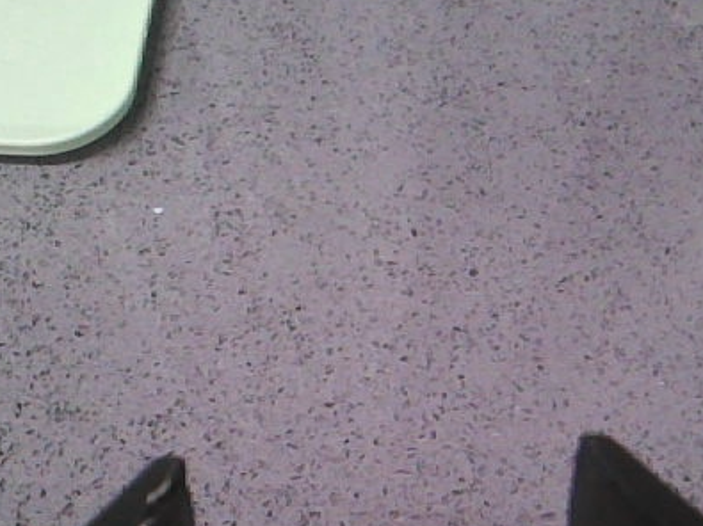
<question>What's nearer the camera in this picture, the point at column 639, row 486 or the point at column 445, row 214?
a. the point at column 639, row 486 b. the point at column 445, row 214</question>
<answer>a. the point at column 639, row 486</answer>
<question>What's nearer the camera in this picture, the point at column 104, row 290 or the point at column 298, row 75?
a. the point at column 104, row 290 b. the point at column 298, row 75</question>
<answer>a. the point at column 104, row 290</answer>
<question>What's nearer the camera in this picture, the point at column 185, row 240 or the point at column 461, row 0?
a. the point at column 461, row 0 b. the point at column 185, row 240</question>
<answer>b. the point at column 185, row 240</answer>
<question>What's the depth of the point at column 289, row 386 in this frame?
a. 28.5 cm b. 40.3 cm c. 57.0 cm</question>
<answer>a. 28.5 cm</answer>
<question>Roughly how far is the point at column 185, row 240 from the point at column 289, row 386 in the actual scene?
a. 4.0 cm b. 6.9 cm c. 11.8 cm</question>
<answer>b. 6.9 cm</answer>
